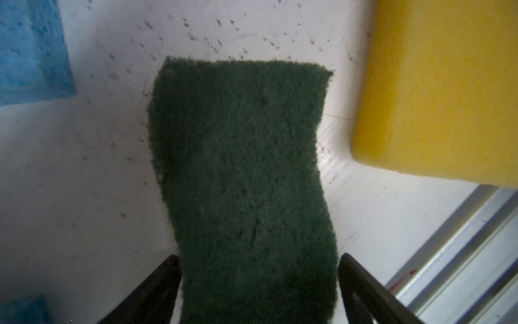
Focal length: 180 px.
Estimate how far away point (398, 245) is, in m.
0.102
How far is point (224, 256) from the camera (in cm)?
7.4
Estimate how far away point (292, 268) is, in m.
0.075
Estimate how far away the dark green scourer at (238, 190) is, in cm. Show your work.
Real size ~ 6.4 cm
Endpoints: (161, 193), (322, 188)
Size in pixels = sqrt((322 - 161)**2 + (193 - 188)**2) = 161 px
Depth = focal length * real size / size in pixels = 180 * 6.4 / 161 = 7.2 cm
